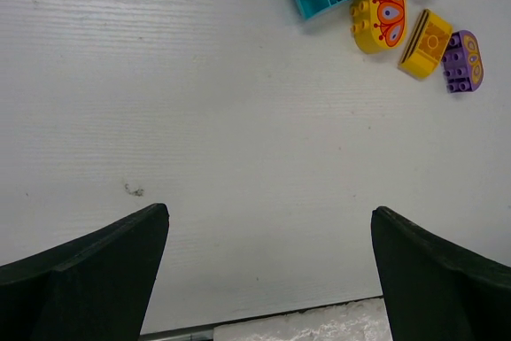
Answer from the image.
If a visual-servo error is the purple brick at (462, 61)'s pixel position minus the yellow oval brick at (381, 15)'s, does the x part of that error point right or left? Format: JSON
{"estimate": "right"}
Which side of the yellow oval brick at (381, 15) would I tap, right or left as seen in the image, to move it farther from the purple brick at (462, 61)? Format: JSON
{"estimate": "right"}
